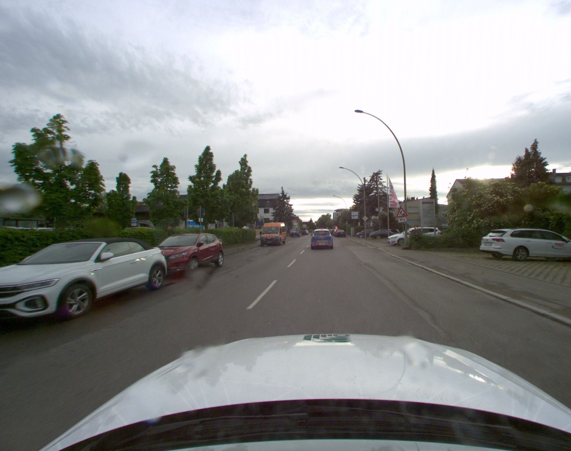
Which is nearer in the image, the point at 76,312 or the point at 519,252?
the point at 76,312

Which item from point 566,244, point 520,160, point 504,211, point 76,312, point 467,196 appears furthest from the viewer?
point 520,160

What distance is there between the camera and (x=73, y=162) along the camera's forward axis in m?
12.9

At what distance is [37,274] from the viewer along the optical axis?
18.8ft

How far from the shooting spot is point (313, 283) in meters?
8.06

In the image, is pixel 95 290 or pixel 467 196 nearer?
pixel 95 290

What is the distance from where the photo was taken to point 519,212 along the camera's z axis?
16.4 m

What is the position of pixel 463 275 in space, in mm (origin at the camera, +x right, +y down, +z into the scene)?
(5599, 1535, 8196)

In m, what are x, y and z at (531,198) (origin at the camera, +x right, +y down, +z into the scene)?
(16.38, -1.76, 16.82)

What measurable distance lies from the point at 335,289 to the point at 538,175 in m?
40.2

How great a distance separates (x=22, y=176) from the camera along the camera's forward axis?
11243 mm

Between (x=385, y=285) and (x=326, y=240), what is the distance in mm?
13642

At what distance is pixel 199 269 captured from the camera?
1140cm

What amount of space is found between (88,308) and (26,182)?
28.2ft

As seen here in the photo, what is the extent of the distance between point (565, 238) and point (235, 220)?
2943cm

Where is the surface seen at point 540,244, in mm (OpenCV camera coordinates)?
(11191, 818, 11045)

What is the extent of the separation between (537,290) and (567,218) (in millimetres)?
11120

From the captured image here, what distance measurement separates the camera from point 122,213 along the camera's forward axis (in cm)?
4311

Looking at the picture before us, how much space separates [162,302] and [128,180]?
1714 inches

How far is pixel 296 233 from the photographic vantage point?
201 ft

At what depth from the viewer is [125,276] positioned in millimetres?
7420

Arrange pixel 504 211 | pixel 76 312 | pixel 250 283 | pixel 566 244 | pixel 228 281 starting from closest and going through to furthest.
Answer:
pixel 76 312
pixel 250 283
pixel 228 281
pixel 566 244
pixel 504 211
